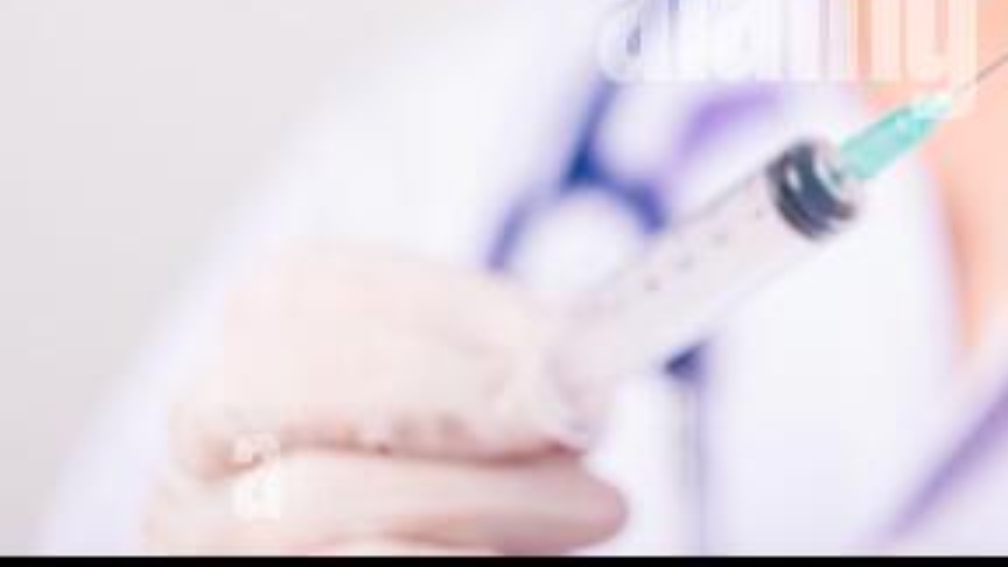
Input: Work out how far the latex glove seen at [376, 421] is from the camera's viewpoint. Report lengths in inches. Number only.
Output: 17.8
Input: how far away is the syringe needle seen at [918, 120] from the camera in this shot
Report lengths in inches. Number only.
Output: 16.6
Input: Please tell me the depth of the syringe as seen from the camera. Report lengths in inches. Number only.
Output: 17.3
